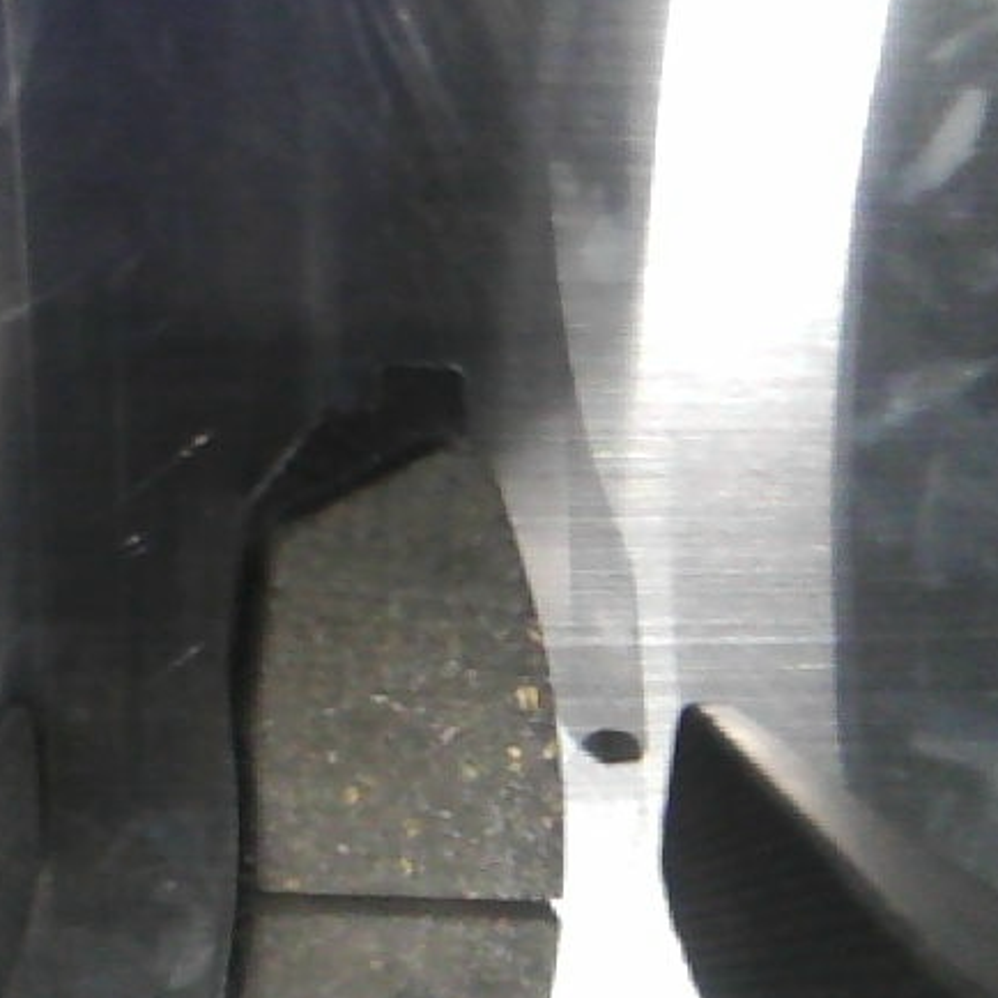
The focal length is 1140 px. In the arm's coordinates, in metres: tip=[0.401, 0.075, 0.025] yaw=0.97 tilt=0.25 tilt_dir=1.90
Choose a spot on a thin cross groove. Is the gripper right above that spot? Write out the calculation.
Thin cross groove: pixel (403, 904)
Going straight down, the gripper lands at: (339, 763)
Error right in the image ~ 0.007 m
Error up in the image ~ -0.017 m
Image right, in the arm's axes = (cos(yaw), sin(yaw)) = (cos(0.97), sin(0.97)) = (0.565, 0.825)
Image up, in the arm's axes = (-sin(yaw), cos(yaw)) = (-0.825, 0.565)
Move = error right * image right + error up * image up = 0.007 * (0.565, 0.825) + (-0.017) * (-0.825, 0.565) = (0.018, -0.004) m
New position = tip + move = (0.401, 0.075) + (0.018, -0.004) = (0.419, 0.071) m
Distance to move = sqrt(0.018**2 + (-0.004)**2) = 0.018 m
Lined up (within 0.02 m)? 0.018 < 0.02, so yes
